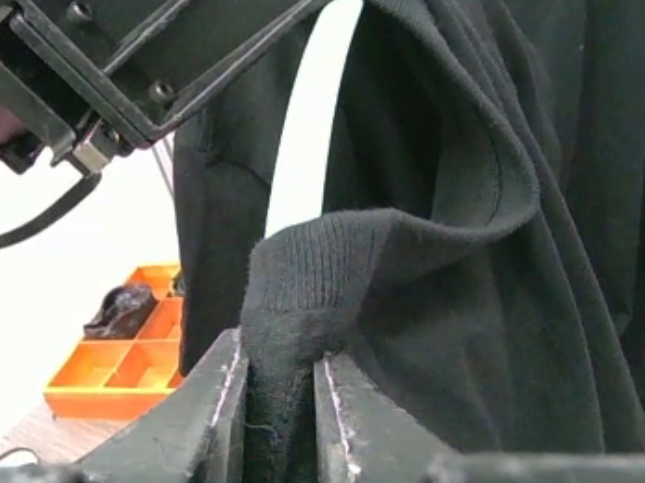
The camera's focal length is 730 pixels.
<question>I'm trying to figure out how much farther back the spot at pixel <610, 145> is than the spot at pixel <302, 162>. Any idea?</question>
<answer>37.0 centimeters behind.</answer>
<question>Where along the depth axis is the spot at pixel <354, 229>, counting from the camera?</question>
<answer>The spot at pixel <354, 229> sits about 13.6 centimeters away.</answer>
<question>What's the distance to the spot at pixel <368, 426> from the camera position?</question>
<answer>It's roughly 9.3 centimeters from the lens.</answer>
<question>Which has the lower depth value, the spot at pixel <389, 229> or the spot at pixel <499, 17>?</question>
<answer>The spot at pixel <389, 229> is the nearer one.</answer>
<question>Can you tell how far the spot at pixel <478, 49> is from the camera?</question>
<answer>Roughly 23.1 centimeters.</answer>
